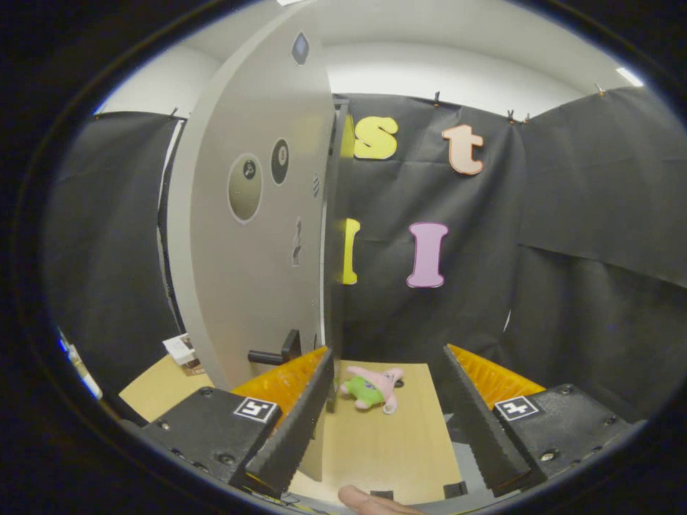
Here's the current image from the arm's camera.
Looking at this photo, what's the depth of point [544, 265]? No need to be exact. About 638 mm.
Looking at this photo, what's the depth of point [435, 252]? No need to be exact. About 844 mm.
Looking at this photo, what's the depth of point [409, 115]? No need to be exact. About 772 mm.
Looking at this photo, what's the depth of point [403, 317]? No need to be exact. About 919 mm.
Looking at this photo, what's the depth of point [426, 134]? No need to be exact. About 778 mm.
